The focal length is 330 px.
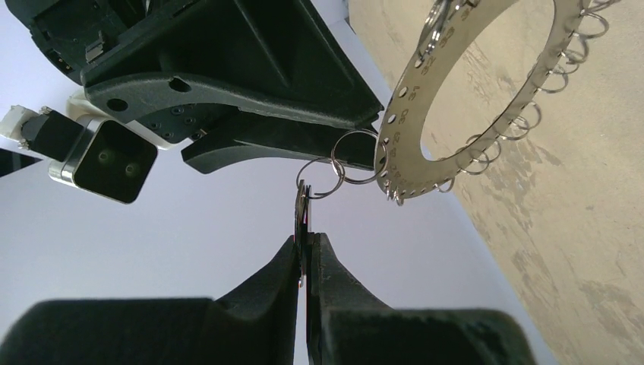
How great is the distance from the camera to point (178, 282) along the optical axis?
0.719 meters

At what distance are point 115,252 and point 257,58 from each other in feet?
2.636

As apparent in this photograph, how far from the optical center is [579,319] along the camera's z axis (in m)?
0.452

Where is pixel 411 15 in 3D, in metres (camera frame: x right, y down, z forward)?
(0.135, -0.272, 0.521)

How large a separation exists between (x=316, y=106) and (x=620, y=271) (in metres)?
0.400

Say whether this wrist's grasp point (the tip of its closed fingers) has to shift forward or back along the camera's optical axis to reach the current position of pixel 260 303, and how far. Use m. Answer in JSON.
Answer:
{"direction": "back", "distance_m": 0.074}

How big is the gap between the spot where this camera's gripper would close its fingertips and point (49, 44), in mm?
195

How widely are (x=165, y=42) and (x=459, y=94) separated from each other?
0.446 meters

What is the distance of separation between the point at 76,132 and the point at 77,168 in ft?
0.065

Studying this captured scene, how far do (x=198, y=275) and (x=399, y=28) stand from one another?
64.9cm

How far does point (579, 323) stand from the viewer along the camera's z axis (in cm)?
45.6

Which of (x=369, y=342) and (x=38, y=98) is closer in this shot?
(x=369, y=342)

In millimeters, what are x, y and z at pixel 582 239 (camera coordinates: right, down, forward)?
(295, 63, 371)

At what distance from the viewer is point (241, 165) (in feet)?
2.572

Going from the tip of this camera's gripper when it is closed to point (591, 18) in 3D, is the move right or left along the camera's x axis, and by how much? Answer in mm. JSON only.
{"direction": "right", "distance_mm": 213}

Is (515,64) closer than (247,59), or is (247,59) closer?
(247,59)

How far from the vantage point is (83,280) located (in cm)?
74.4

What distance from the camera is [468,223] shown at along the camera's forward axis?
0.703 m

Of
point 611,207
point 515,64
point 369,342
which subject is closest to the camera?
point 369,342

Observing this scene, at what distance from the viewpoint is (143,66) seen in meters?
0.140

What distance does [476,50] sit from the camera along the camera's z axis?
0.402 m

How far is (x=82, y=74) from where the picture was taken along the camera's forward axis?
0.458 ft

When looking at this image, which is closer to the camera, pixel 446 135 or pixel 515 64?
pixel 515 64

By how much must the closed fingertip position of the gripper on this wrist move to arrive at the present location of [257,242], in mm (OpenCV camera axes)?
(-147, 105, 583)

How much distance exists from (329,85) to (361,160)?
0.041 metres

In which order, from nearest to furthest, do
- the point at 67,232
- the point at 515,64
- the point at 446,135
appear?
1. the point at 515,64
2. the point at 446,135
3. the point at 67,232

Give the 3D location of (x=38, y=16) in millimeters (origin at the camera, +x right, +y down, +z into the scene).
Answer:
(-165, -96, 185)
